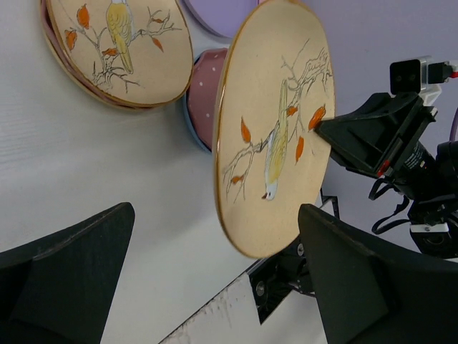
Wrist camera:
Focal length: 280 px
Say right or left: where are the gripper jaws relative to the tan plate @ column 277, row 82 in the photo?
left
To back off from the bird plate @ column 124, row 49, should the gripper slide right or left?
right
So to get the bird plate @ column 124, row 49 to the tan plate @ column 277, row 82, are we moving it closer to the camera or farther from the camera?
closer
